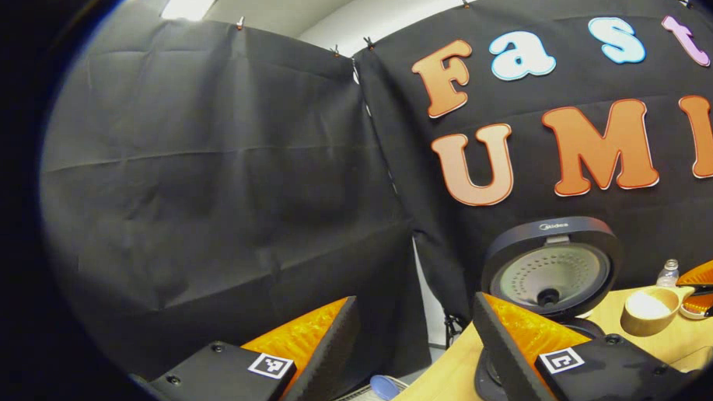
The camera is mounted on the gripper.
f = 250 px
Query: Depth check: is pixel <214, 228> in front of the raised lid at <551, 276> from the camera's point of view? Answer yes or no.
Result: no
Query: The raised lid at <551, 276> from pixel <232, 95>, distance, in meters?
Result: 0.937 m
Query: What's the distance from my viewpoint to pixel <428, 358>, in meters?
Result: 1.125 m
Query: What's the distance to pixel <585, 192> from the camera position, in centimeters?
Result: 52.2 cm
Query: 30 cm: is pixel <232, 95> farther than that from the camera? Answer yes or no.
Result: yes
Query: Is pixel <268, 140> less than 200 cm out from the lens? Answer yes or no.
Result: yes
